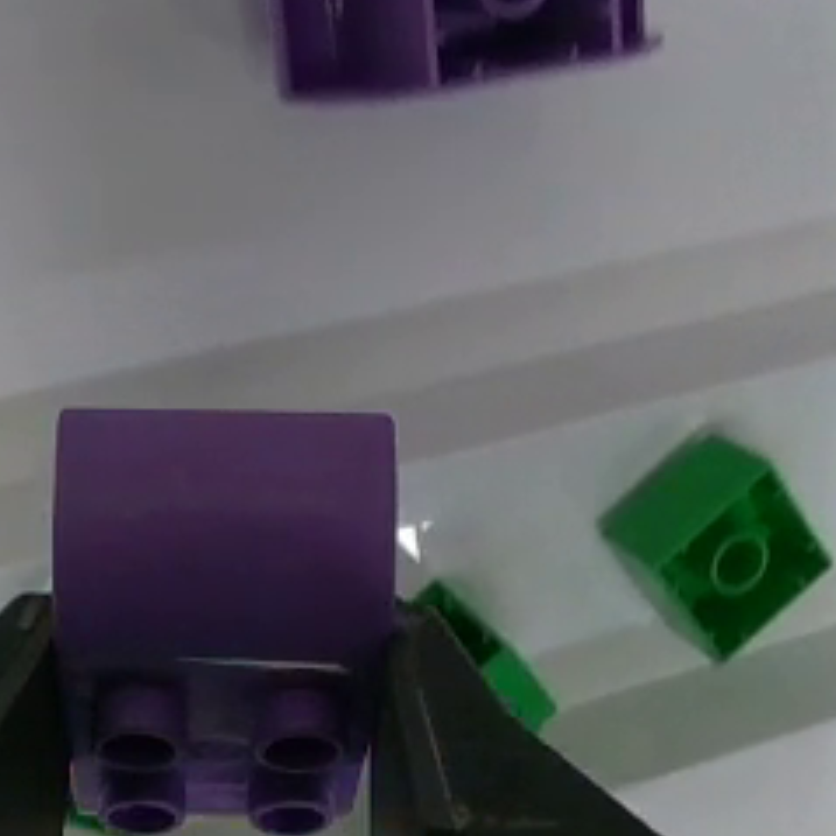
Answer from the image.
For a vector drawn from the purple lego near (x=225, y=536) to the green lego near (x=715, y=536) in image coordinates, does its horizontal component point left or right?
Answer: right
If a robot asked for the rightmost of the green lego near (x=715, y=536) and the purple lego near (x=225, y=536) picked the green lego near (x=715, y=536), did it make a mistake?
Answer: no
